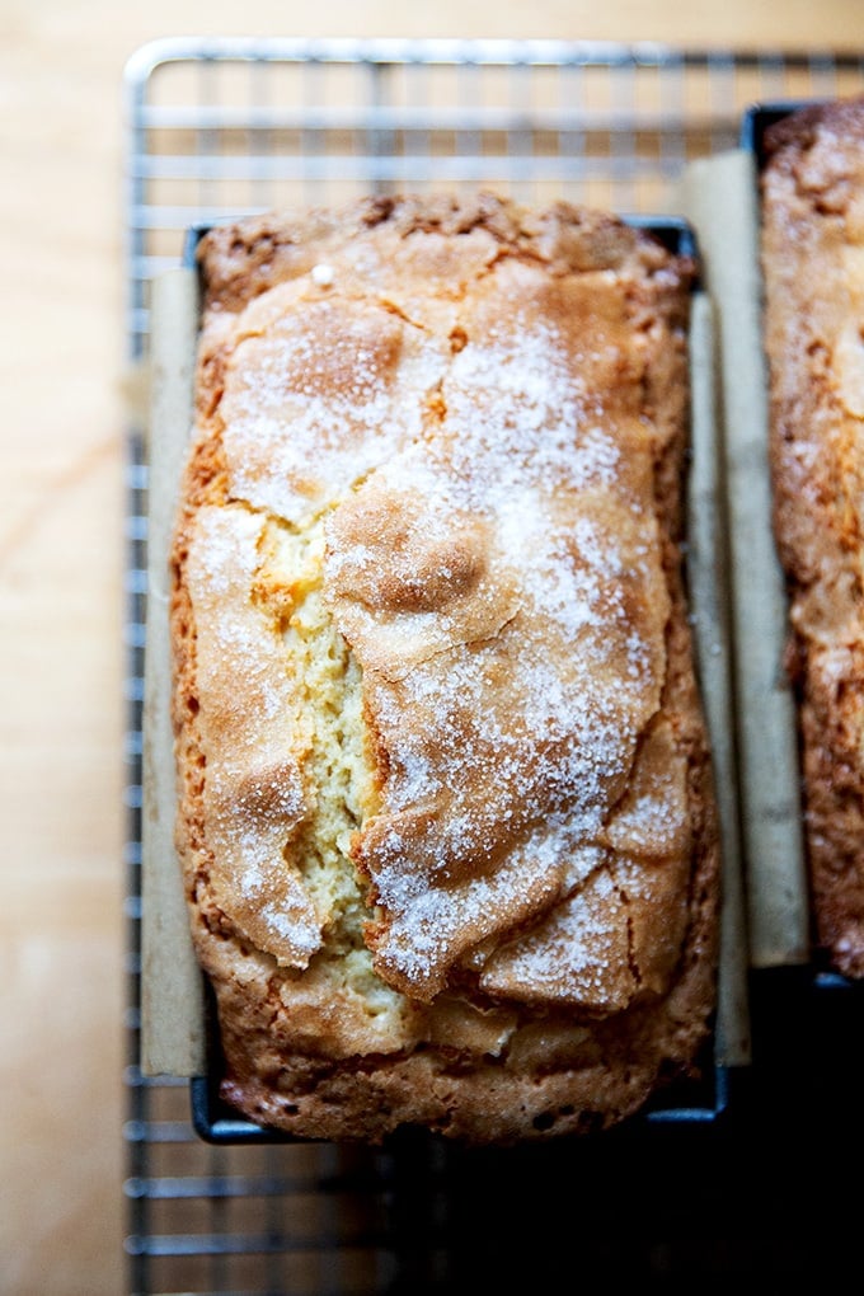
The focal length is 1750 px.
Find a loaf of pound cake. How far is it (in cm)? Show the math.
Location: (444, 674)
Opposite edges: (423, 201), (469, 1141)
Span in pixels = sqrt((469 - 423)^2 + (1141 - 201)^2) = 941 px
Actual span ≈ 21.0 cm
Distance = focal length * actual span / span in pixels = 1750 * 21.0 / 941 = 39.1 cm
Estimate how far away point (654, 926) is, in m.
0.39
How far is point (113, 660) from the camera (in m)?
0.47
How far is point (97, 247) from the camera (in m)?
0.48
